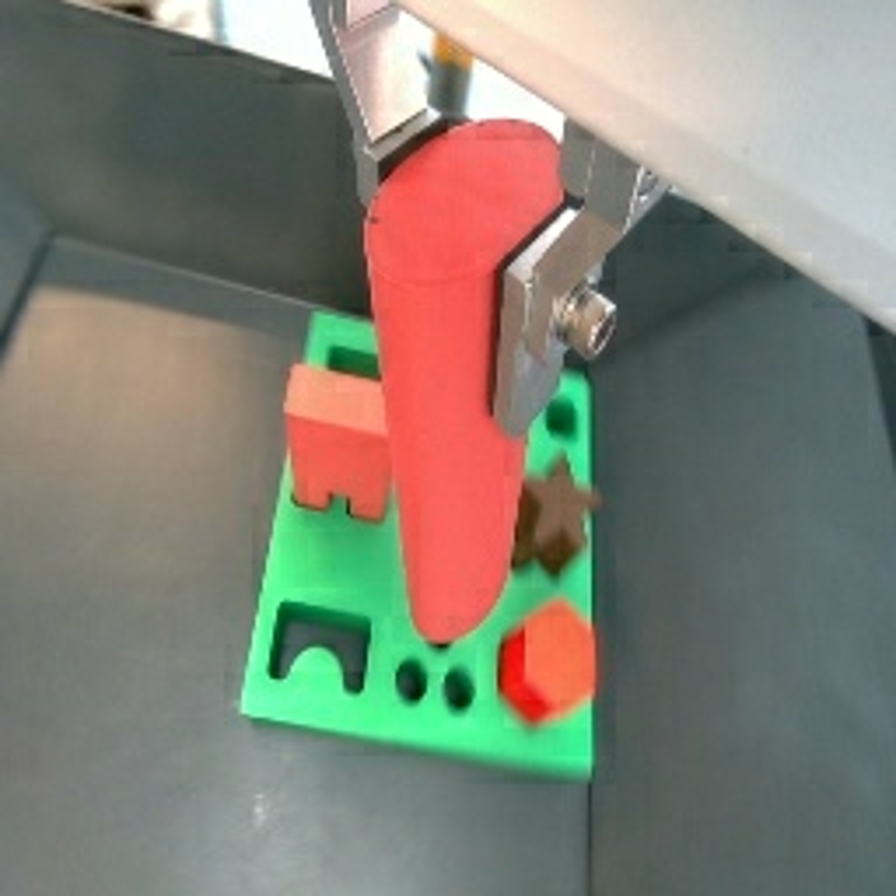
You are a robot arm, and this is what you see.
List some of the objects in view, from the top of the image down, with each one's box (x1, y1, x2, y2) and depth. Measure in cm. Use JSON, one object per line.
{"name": "green shape sorting board", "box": [242, 312, 595, 780], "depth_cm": 39.4}
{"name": "red notched block", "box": [284, 364, 392, 522], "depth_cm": 29.6}
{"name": "brown star block", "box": [511, 455, 598, 578], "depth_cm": 35.7}
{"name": "red hexagonal block", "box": [500, 598, 598, 724], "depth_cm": 32.5}

